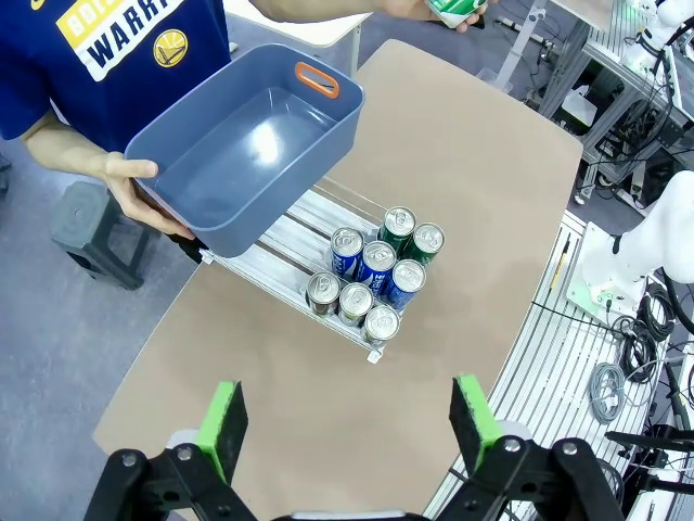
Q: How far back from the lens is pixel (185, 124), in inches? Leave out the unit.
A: 18.3
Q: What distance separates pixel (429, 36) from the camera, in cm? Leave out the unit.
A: 209.2
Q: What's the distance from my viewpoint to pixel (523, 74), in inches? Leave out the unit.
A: 81.2
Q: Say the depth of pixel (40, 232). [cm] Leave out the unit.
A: 163.5
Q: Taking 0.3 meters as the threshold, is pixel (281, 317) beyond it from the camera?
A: yep
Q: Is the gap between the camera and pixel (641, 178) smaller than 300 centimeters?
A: yep
